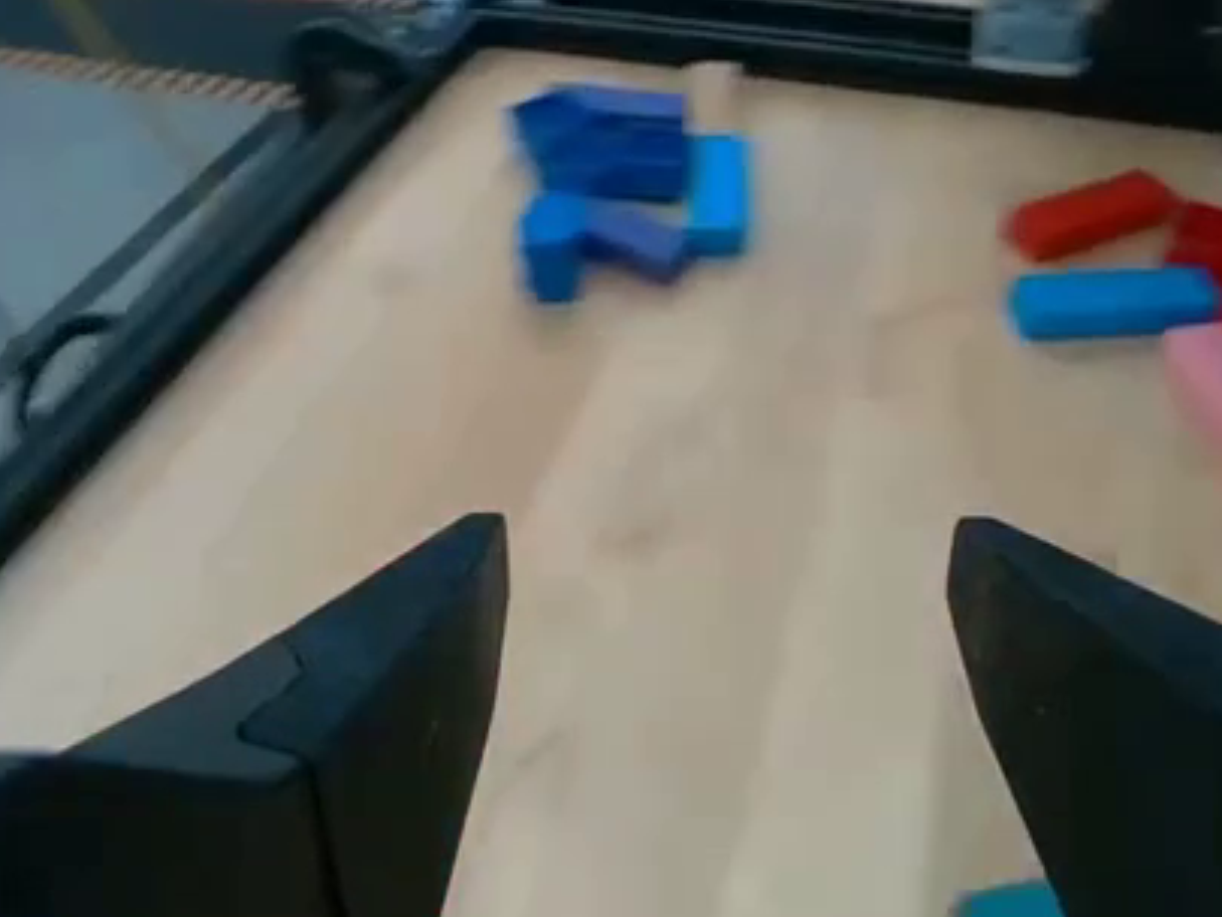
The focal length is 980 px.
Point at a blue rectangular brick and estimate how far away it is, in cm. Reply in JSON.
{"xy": [1154, 300], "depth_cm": 37.4}
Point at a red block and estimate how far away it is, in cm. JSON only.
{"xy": [1087, 215], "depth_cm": 41.4}
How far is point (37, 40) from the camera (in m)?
2.48
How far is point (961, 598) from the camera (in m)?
0.10
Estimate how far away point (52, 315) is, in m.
1.76
